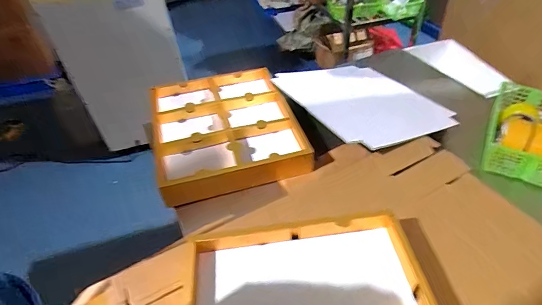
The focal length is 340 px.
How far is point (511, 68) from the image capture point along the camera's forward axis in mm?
1733

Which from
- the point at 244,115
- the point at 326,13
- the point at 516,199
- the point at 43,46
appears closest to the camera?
the point at 516,199

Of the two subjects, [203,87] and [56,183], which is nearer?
[203,87]

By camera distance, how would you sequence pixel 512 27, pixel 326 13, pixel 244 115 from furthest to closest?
pixel 326 13, pixel 512 27, pixel 244 115

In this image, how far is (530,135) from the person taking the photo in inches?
32.06

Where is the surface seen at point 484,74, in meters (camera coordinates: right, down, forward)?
(1.006, -0.366, 1.534)

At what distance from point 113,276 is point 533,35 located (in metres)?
2.011

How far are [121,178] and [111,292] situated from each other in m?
1.354

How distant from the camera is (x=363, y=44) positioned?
82.82 inches

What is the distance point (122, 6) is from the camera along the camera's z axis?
1.417 metres

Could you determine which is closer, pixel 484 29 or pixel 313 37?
pixel 484 29

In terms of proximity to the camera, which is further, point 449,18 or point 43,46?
point 43,46

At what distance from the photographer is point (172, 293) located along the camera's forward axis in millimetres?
620

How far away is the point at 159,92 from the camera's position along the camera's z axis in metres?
1.066

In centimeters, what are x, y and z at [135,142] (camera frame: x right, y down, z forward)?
(-68.1, -5.1, 178.2)

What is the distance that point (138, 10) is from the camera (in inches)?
56.22

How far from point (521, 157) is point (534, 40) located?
47.62 inches

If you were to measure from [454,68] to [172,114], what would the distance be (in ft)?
4.342

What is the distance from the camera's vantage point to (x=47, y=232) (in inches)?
74.52

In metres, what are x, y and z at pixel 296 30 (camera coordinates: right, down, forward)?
(0.175, -0.836, 2.309)

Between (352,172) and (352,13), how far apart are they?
4.657 feet

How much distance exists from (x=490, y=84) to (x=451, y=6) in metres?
0.417

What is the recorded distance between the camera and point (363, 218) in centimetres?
62.8
